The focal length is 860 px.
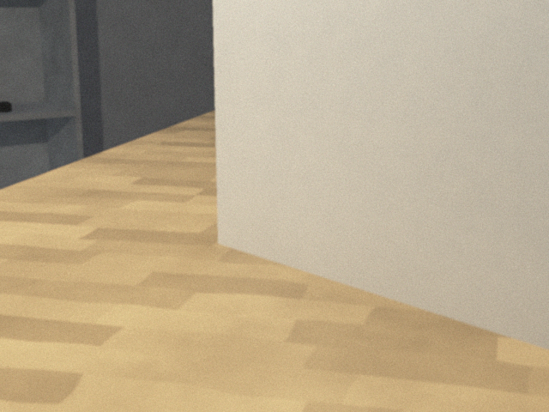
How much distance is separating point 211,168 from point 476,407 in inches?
14.95

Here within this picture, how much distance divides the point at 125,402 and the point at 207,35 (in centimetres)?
260.6

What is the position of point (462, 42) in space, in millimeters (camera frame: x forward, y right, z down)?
(293, 64, -55)

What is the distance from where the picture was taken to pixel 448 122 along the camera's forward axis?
0.303 metres

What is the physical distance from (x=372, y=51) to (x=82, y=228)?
0.194m

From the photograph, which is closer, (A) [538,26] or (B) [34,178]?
(A) [538,26]

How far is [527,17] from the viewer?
0.273 metres

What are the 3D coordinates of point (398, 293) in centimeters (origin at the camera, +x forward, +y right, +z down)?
(33.3, 4.8, 3.4)

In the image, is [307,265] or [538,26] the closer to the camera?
[538,26]

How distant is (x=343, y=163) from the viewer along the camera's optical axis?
0.344 metres

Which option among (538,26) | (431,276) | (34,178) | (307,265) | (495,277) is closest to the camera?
(538,26)

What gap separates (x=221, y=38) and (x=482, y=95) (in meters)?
0.141

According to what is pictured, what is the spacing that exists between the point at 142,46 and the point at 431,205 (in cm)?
245.0

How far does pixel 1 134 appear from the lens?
2257 mm

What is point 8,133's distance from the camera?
7.435 ft

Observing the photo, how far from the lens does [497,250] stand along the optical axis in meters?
0.296

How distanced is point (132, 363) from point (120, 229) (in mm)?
172

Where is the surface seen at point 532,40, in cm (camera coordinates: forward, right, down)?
(27.3, 8.2, -5.2)

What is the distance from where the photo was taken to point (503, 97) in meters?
0.284

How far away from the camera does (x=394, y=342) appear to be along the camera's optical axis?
0.293 metres

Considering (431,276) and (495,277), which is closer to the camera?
(495,277)

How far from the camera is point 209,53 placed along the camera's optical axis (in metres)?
2.796

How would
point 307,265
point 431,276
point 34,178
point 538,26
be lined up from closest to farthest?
point 538,26, point 431,276, point 307,265, point 34,178
